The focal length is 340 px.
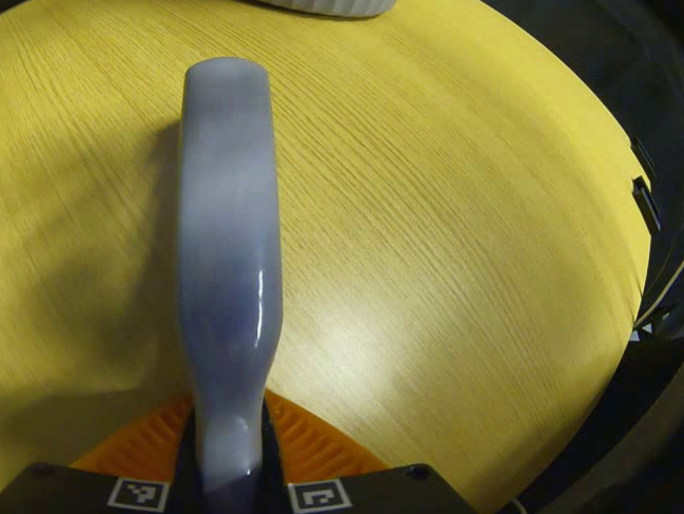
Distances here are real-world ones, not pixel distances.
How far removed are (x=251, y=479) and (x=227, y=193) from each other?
0.324 ft

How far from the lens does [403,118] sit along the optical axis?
19.1 cm

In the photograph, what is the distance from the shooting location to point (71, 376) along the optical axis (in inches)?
3.70

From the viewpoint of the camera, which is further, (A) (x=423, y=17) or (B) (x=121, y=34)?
(A) (x=423, y=17)

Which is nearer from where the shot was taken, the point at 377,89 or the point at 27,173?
the point at 27,173

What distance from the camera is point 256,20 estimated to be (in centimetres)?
17.7

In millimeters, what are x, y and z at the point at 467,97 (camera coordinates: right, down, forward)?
(110, -135, 227)

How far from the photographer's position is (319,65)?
0.181m

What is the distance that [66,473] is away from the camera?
0.153ft

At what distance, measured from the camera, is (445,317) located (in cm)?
16.5

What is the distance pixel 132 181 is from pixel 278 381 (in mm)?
117

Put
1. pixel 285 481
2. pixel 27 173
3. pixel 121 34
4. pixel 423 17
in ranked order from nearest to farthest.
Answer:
pixel 285 481, pixel 27 173, pixel 121 34, pixel 423 17

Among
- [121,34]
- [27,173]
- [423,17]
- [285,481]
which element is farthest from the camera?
[423,17]

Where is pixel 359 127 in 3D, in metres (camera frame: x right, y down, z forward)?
(0.014, -0.080, 0.176)

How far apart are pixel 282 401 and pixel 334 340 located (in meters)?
0.037

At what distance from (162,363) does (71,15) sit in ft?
0.927

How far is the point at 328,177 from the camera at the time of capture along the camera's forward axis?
15.9cm

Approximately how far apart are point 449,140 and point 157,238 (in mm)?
183

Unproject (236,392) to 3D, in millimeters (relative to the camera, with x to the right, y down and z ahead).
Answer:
(-28, 45, 88)

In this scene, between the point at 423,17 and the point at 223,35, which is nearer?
the point at 223,35

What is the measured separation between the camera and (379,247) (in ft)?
0.523

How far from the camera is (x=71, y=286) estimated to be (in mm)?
103

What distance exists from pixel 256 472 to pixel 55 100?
21.7 cm
